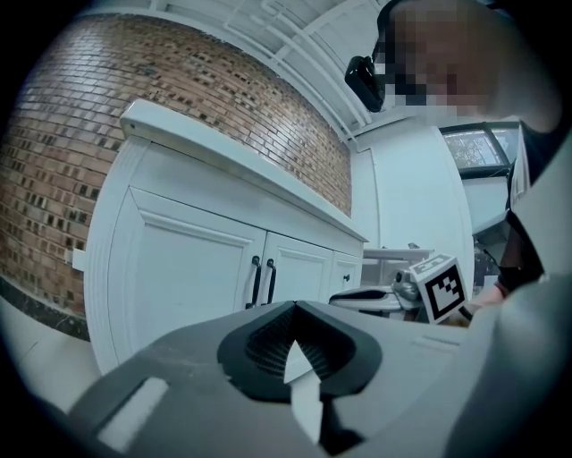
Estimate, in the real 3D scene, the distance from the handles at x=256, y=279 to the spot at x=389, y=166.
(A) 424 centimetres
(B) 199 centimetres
B
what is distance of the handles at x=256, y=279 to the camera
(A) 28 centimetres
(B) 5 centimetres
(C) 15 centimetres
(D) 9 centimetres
A
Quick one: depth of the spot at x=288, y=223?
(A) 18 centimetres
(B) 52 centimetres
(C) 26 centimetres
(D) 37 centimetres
D
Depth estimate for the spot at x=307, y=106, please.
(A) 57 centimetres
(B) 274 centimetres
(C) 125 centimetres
C
